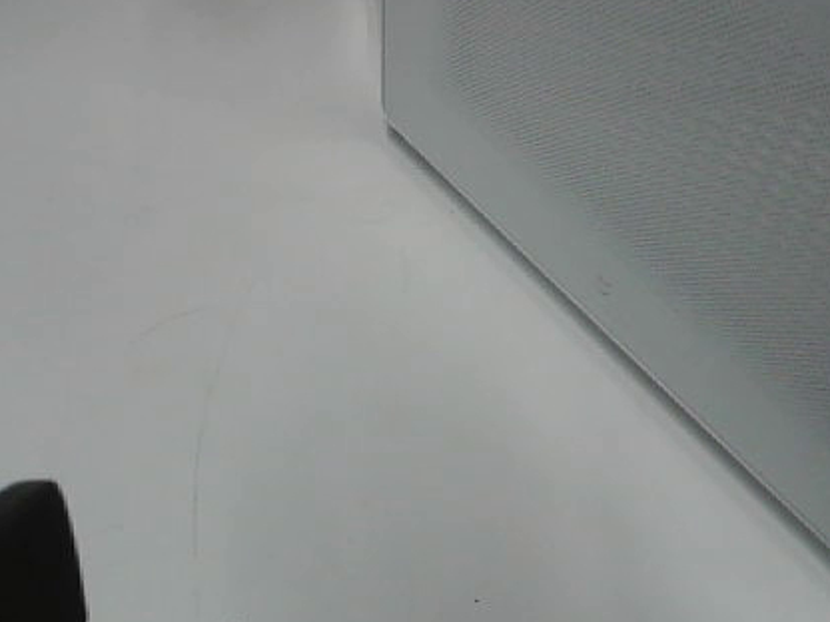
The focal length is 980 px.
Looking down the gripper's axis, the fingertips are behind the white microwave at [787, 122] by 20.7 centimetres.
For alignment with the white microwave, the direction of travel is right.
